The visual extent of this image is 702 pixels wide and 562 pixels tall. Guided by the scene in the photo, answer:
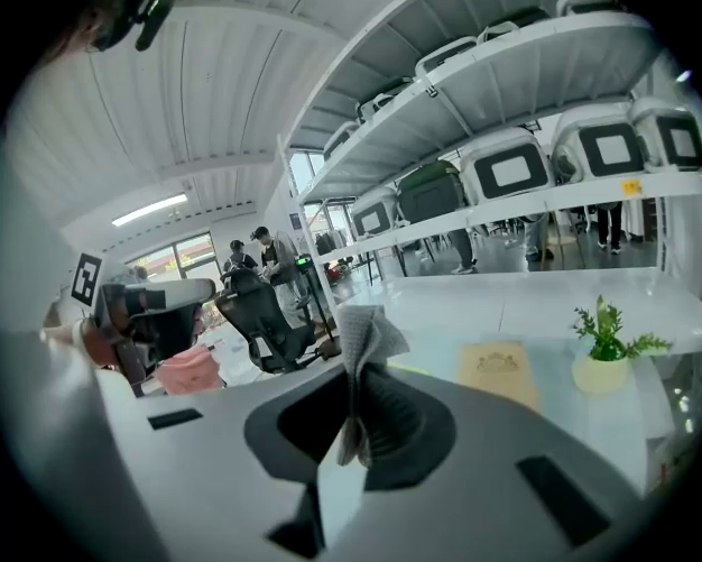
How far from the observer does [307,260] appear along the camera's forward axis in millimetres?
1728

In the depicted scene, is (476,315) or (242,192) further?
(242,192)

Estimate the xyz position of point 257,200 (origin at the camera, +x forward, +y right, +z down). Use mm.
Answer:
(3503, -2246, -1920)

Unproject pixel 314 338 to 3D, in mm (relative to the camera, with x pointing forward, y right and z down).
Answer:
(1472, -331, 520)

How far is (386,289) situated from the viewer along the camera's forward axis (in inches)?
48.61

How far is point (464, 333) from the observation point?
489mm

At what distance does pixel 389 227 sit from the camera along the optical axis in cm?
80.7

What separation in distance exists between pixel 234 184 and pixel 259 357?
3214 millimetres

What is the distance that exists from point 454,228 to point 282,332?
1.233 meters

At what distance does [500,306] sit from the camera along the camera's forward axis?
0.534 metres

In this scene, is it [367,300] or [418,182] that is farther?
[367,300]

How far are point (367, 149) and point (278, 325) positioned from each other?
1.220m

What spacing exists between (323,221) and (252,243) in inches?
86.65

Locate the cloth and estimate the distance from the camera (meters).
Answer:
[366,330], 0.099 meters

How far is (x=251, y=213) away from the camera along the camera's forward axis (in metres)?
3.670

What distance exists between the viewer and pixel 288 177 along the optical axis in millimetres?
1020

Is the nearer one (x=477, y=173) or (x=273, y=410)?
(x=273, y=410)

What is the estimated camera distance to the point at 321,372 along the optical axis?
0.089 m
